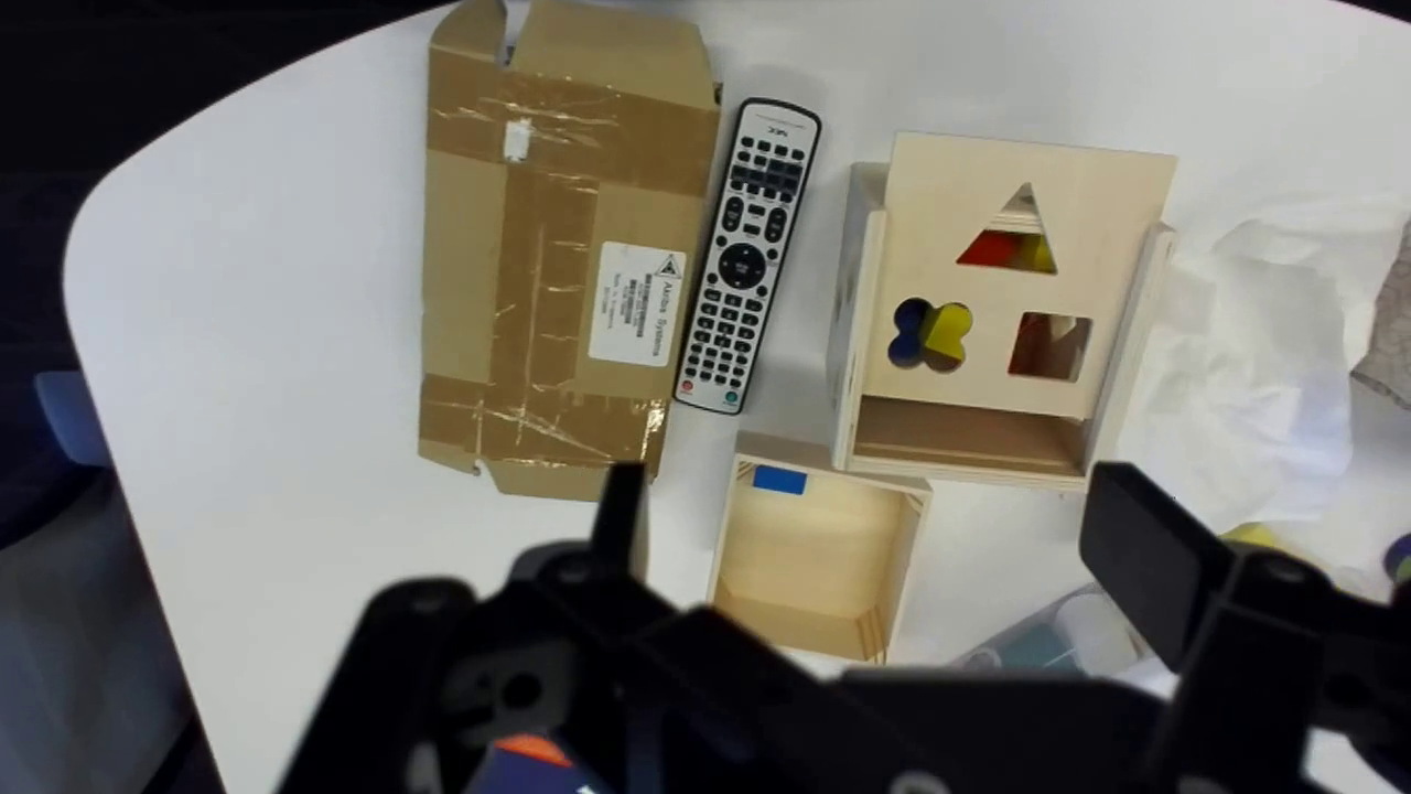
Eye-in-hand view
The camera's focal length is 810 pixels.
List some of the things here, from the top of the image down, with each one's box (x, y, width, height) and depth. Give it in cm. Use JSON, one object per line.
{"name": "brown cardboard box", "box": [419, 0, 301, 500], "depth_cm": 45.8}
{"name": "black remote control", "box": [675, 98, 146, 317], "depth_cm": 47.9}
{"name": "wooden shape sorter box", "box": [828, 132, 348, 359], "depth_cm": 40.2}
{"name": "white plastic bag", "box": [1119, 198, 289, 335], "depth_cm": 48.0}
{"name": "yellow toy block", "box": [1017, 235, 39, 38], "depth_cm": 40.3}
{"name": "yellow toy block", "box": [920, 303, 52, 58], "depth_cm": 40.9}
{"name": "wooden shape sorter box", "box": [708, 432, 223, 232], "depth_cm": 61.3}

